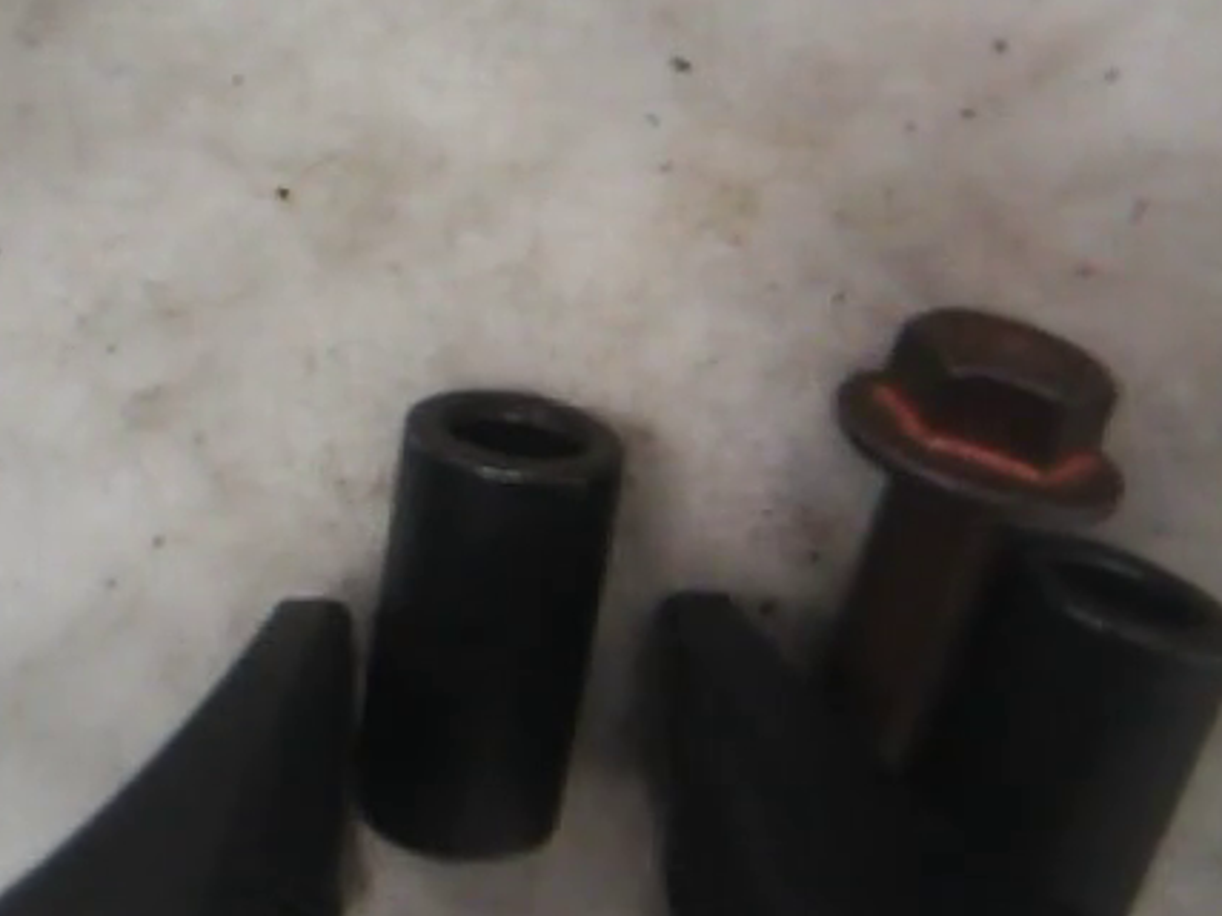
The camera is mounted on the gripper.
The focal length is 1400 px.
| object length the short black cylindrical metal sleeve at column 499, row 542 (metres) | 0.04 |
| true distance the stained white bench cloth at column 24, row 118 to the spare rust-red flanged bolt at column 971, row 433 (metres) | 0.08 |
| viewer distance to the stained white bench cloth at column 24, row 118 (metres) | 0.12 |
